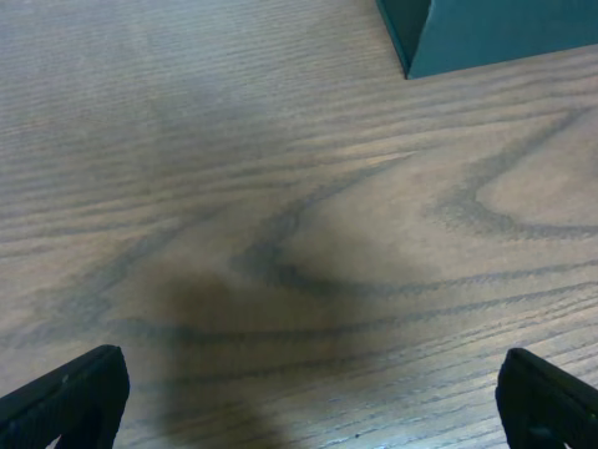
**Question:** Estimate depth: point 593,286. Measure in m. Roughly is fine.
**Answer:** 0.20 m from the camera.

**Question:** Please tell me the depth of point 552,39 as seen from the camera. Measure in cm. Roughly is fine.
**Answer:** 23 cm.

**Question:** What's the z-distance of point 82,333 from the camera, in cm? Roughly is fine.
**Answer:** Approximately 19 cm.

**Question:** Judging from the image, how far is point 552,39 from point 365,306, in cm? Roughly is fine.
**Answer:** Estimated: 20 cm.

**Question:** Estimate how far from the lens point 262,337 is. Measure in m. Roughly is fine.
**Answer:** That's 0.19 m.

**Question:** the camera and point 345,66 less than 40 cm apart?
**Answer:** yes

